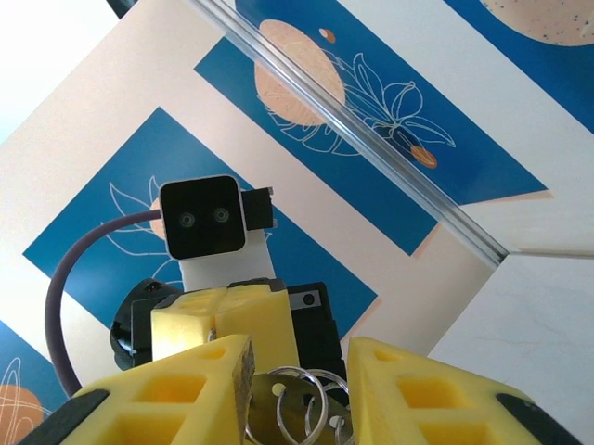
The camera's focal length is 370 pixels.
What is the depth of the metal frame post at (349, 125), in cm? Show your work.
True size ≈ 5.4 cm
Edges: (340, 136), (357, 116)
Size in the image = sqrt((357 - 340)^2 + (136 - 116)^2) = 26 px
Distance from the camera = focal length * true size / size in the image = 370 * 5.4 / 26 = 76.8 cm
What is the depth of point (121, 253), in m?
0.755
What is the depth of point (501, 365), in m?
0.531
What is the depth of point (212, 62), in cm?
78.9
